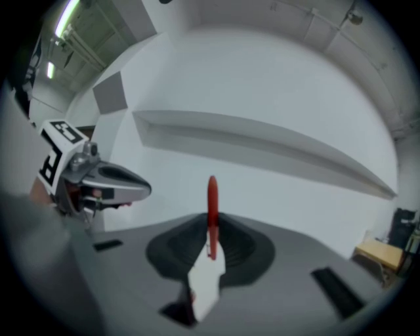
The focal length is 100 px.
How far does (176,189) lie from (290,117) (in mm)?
631

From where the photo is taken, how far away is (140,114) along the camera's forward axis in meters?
0.439

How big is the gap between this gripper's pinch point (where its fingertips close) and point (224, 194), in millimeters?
388

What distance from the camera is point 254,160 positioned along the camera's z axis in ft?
1.577

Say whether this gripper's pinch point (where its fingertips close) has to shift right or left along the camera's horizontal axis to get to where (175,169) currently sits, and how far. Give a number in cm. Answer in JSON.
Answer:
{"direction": "left", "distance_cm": 19.0}

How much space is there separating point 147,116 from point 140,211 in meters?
0.564

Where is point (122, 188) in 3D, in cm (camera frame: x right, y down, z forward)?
(-12.0, 3.0, 10.5)

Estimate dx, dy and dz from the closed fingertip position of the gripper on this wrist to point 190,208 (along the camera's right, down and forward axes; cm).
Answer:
(-10.3, 16.8, 37.9)

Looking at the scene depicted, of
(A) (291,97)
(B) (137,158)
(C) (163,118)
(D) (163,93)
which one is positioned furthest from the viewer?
(B) (137,158)

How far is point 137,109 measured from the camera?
40.1 cm

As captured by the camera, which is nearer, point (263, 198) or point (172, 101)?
point (172, 101)

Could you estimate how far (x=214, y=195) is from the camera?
0.360 ft

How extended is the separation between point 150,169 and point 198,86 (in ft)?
1.697

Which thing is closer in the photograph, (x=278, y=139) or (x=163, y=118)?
(x=278, y=139)

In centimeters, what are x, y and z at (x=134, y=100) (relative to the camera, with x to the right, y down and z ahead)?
(-41.9, -36.0, 39.9)

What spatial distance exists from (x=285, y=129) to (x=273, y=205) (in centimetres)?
36.7

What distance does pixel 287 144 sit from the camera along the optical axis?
448 millimetres

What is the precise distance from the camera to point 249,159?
485mm

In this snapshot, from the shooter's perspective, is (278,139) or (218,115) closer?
(218,115)

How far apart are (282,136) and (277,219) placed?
42.3 cm

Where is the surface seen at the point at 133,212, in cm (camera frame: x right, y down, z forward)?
(-50.9, 30.2, 51.1)

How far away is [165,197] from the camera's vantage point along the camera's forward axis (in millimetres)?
506

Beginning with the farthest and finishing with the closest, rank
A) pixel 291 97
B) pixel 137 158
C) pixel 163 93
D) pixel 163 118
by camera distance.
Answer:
pixel 137 158 → pixel 163 118 → pixel 163 93 → pixel 291 97

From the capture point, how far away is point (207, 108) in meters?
0.358

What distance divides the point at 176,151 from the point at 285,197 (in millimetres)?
646

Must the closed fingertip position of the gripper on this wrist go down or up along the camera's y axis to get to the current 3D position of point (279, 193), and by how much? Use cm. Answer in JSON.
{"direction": "down", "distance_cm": 8.9}

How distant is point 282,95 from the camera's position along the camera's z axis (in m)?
0.332
